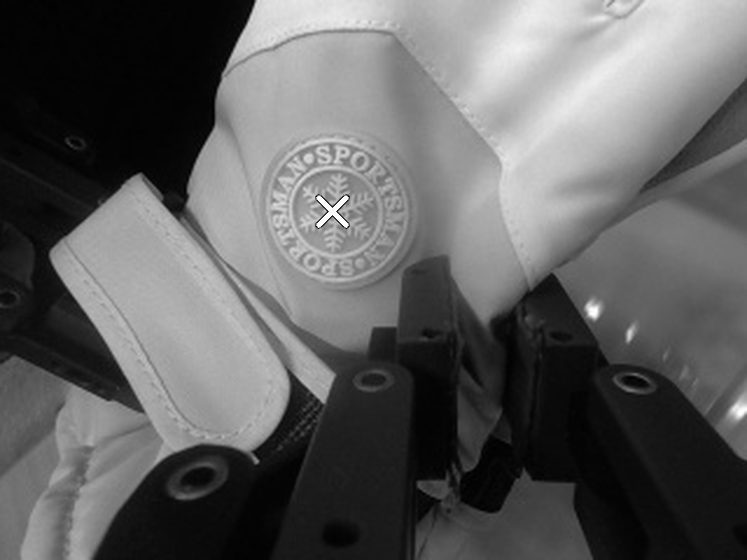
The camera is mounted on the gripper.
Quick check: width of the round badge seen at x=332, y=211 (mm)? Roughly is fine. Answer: 27
